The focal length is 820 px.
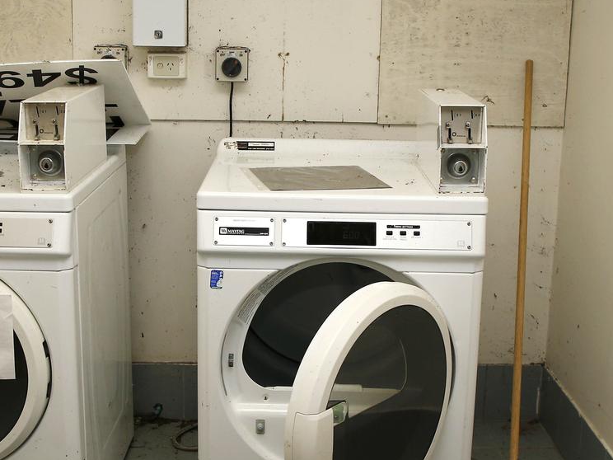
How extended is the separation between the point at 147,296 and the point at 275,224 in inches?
43.0

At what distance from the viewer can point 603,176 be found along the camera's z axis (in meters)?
2.64

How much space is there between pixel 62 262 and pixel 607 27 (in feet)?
5.91

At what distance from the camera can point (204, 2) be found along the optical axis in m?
2.76

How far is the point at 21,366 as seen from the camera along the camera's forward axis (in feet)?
6.77

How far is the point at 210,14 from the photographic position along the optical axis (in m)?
2.78

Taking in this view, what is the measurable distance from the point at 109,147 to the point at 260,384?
94 cm

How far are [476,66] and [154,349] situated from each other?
1.55 m

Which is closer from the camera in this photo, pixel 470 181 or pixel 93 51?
pixel 470 181

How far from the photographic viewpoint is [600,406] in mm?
2662

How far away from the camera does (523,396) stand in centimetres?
317

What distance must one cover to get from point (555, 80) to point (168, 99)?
53.0 inches

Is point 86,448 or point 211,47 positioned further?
point 211,47

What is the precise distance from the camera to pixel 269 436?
2.20 m

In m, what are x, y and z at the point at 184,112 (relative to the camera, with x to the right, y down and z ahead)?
(-0.43, -0.41, 2.84)

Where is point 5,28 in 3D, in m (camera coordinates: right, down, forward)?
(-1.04, -0.70, 2.75)

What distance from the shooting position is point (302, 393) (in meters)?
1.67

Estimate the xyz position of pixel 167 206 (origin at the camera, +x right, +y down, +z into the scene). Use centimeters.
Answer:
(-50, -8, 292)

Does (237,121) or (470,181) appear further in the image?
(237,121)

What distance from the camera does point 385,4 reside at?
9.24 ft

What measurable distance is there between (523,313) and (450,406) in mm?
793
